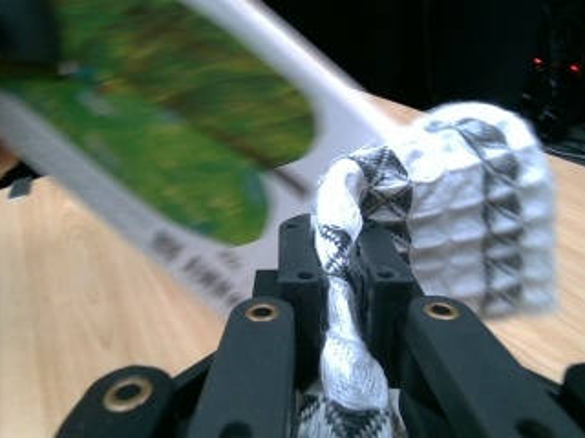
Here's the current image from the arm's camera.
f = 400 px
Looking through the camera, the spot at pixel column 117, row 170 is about 172 mm away.
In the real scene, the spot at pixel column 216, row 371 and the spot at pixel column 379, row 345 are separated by 35 mm, point to point.
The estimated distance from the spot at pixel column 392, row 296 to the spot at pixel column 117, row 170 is 140 mm.
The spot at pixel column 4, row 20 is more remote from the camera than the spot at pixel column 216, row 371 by 86 mm.
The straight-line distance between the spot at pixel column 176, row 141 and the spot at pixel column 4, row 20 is 72 mm.
